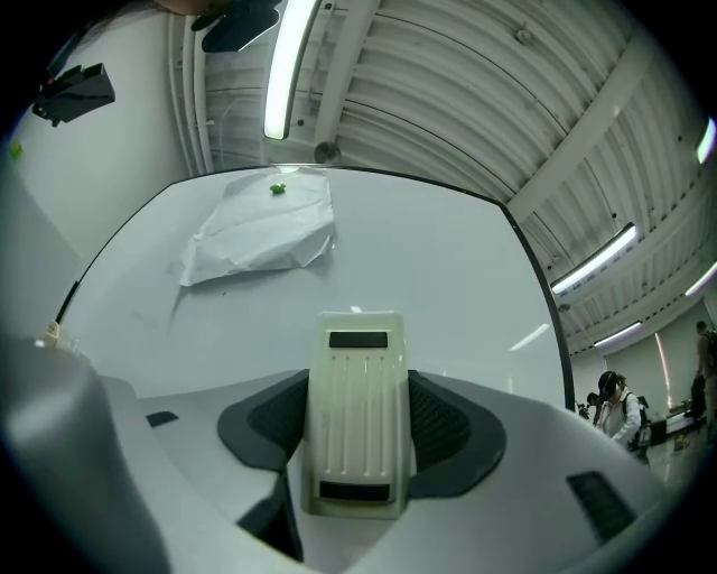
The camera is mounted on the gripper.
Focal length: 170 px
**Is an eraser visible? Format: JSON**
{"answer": true}

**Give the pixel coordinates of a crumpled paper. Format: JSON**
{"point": [263, 230]}

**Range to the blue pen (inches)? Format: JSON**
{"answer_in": null}

